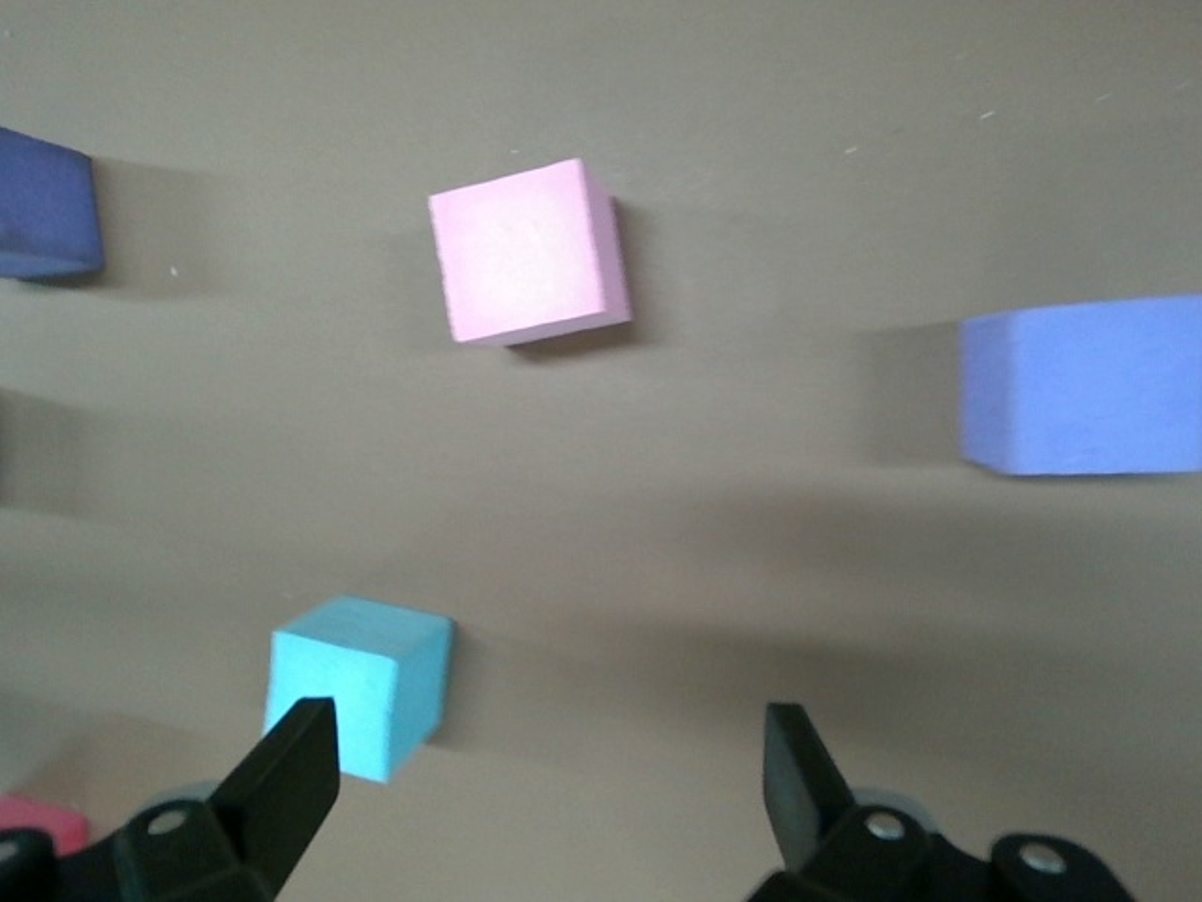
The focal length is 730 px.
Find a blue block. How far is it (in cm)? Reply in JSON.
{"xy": [372, 656], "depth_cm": 32.1}
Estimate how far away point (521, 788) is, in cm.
37.8
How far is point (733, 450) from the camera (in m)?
0.339
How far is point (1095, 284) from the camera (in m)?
0.302
